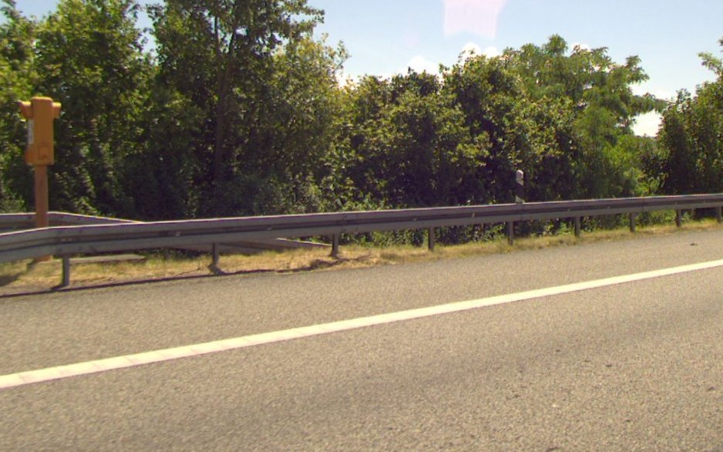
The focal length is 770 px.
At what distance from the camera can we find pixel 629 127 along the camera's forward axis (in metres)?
22.4

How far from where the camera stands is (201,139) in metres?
15.9

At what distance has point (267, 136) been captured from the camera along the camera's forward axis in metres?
14.9

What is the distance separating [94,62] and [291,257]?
243 inches

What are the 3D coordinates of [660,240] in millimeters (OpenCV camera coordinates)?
(5550, 261, 14007)

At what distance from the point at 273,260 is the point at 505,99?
10.6 m

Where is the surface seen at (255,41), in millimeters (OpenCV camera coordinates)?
(-2012, -3388, 14471)

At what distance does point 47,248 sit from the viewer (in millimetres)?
8774

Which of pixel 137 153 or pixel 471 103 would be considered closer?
pixel 137 153

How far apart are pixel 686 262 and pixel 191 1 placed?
9642 mm

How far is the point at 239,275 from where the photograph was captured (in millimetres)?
9804

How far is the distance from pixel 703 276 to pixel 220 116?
365 inches

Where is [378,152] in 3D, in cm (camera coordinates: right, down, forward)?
(40, -159, 1709)

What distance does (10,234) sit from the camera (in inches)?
337

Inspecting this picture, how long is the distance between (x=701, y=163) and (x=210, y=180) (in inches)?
654

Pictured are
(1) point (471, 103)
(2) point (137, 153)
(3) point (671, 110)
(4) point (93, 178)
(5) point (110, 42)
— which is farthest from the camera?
(3) point (671, 110)

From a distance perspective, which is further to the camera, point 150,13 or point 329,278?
point 150,13

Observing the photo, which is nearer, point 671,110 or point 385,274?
point 385,274

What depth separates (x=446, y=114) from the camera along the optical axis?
17968 millimetres

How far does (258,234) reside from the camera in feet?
34.2

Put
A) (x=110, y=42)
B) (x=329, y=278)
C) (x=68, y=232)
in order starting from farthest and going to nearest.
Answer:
1. (x=110, y=42)
2. (x=329, y=278)
3. (x=68, y=232)

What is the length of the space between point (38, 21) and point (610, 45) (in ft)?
55.3

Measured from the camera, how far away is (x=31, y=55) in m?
14.4
